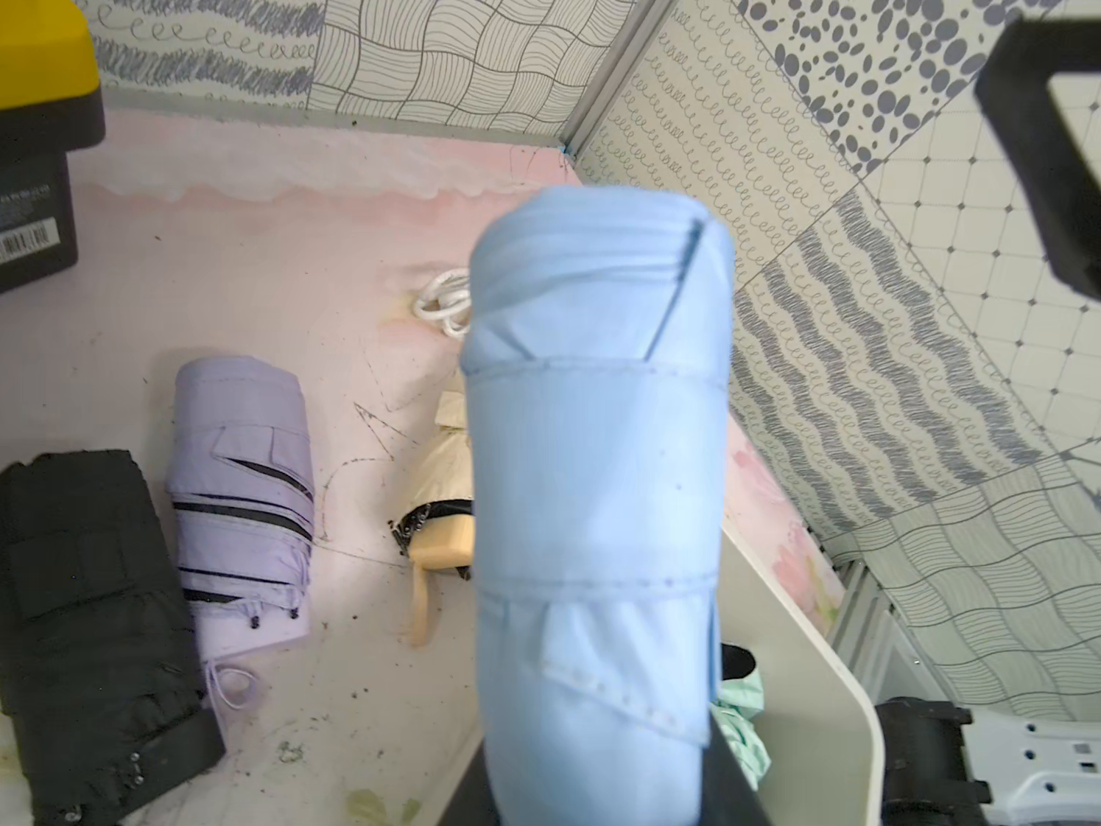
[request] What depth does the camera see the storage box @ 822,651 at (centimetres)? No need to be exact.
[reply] 34 cm
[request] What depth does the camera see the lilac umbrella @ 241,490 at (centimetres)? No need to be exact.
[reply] 28 cm
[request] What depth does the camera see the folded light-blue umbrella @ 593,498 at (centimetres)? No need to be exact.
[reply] 6 cm
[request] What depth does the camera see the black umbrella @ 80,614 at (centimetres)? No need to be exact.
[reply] 22 cm
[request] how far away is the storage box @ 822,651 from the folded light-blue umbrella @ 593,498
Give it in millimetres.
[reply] 349 mm
